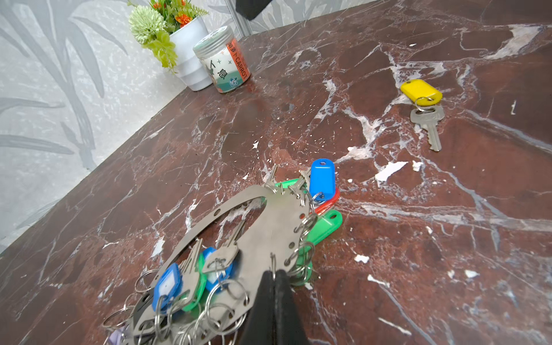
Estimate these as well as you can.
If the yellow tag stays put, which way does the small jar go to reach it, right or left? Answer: Right
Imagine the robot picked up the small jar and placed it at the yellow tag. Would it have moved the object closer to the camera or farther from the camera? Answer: Closer
